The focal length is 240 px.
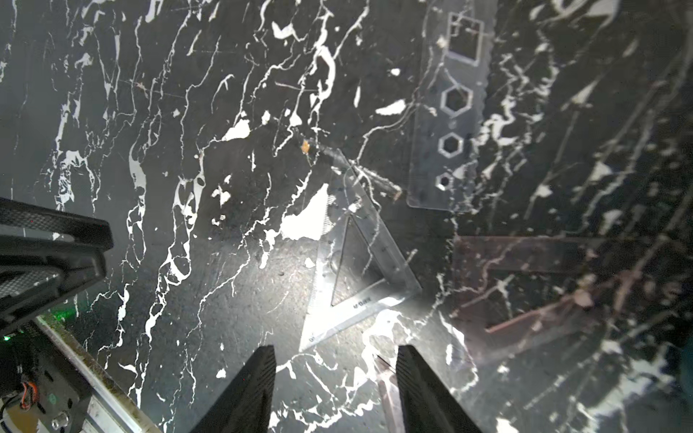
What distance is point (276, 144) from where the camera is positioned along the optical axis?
0.15m

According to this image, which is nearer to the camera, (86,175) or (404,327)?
(404,327)

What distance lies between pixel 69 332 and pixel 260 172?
10.33 inches

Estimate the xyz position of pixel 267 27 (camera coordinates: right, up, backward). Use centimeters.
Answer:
(-4.3, 11.2, -15.1)

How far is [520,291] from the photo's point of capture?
0.12m

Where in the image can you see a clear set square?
(356, 270)

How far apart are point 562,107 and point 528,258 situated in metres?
0.07

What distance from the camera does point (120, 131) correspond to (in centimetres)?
19.6

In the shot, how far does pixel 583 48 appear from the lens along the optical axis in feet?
0.35

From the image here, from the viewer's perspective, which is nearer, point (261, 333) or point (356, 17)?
point (356, 17)

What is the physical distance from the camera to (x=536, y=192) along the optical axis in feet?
0.38

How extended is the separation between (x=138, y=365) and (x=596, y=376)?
0.31 m

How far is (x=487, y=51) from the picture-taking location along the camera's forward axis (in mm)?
118

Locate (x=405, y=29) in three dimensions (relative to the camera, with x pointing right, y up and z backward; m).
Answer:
(0.036, 0.094, -0.128)

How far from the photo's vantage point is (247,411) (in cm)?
6.4

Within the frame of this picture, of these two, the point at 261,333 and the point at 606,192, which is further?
the point at 261,333

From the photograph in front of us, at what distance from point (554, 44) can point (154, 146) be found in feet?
0.83

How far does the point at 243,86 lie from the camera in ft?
0.52
